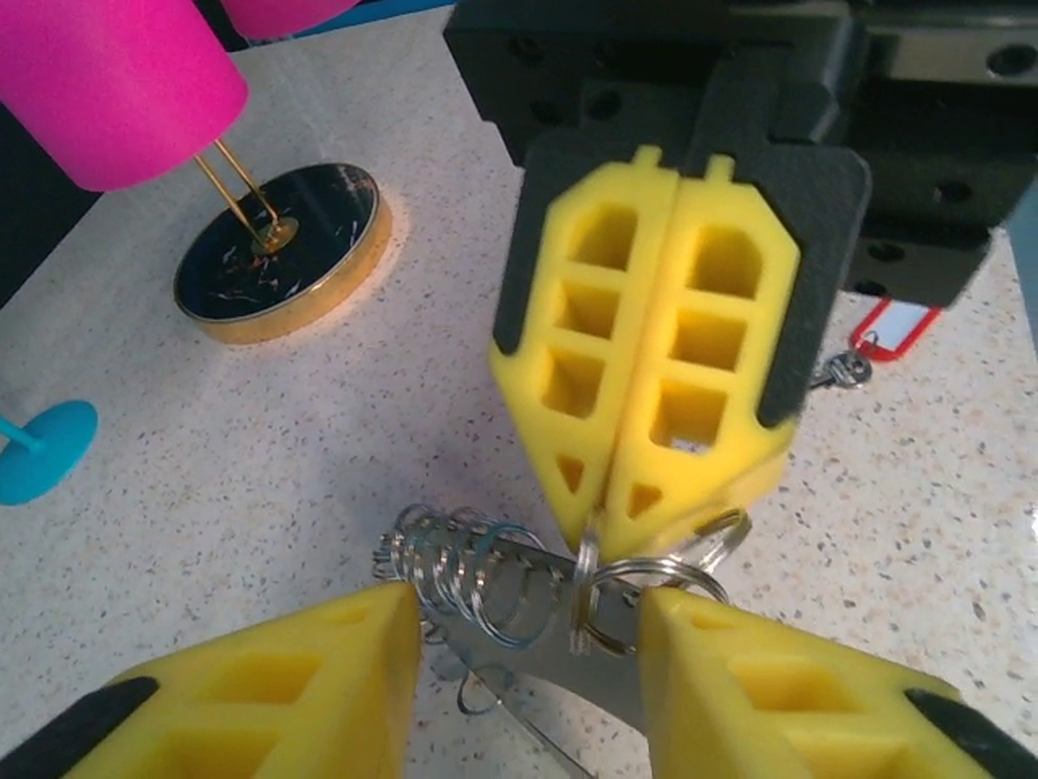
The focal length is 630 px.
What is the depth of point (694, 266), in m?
0.097
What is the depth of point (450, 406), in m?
0.319
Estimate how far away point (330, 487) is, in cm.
31.2
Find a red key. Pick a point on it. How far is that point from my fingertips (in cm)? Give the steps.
Where the fingertips would meet: pixel (527, 620), depth: about 9.3 cm
Red key: pixel (891, 323), depth: about 26.8 cm
Forward = object depth - fingertip depth = 26.8 - 9.3 = 17.5 cm
Right of the fingertips: about 15.8 cm
Down from the fingertips: about -6.2 cm
Total distance = sqrt(forward^2 + right^2 + down^2) = sqrt(17.5^2 + 15.8^2 + (-6.2)^2) = 24.4 cm
